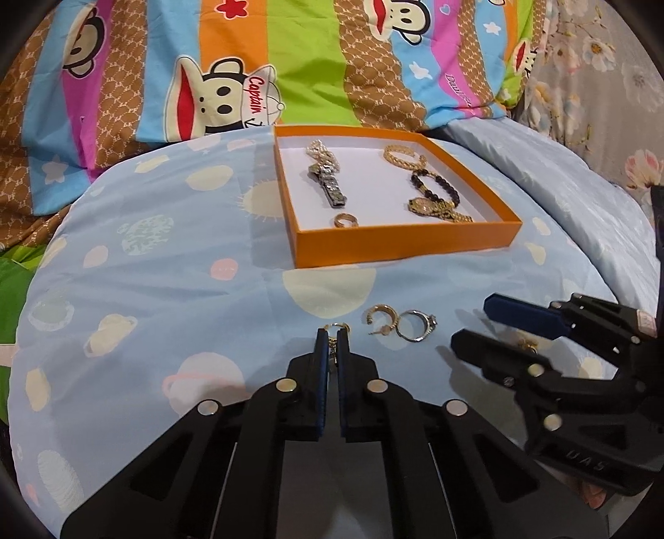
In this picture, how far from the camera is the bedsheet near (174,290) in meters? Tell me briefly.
The bedsheet near (174,290) is at a depth of 0.140 meters.
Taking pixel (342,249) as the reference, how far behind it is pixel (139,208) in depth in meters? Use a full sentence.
The offset in depth of pixel (139,208) relative to pixel (342,249) is 0.033 meters.
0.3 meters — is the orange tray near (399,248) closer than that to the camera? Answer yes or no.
yes
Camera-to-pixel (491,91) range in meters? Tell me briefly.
In camera coordinates, pixel (491,91) has a depth of 0.525 meters.
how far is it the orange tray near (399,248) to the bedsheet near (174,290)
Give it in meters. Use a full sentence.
The real-world distance between the orange tray near (399,248) and the bedsheet near (174,290) is approximately 0.149 meters.
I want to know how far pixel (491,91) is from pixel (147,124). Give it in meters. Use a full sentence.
Measured in 3D, the distance from pixel (491,91) to pixel (147,124) is 0.888 meters.
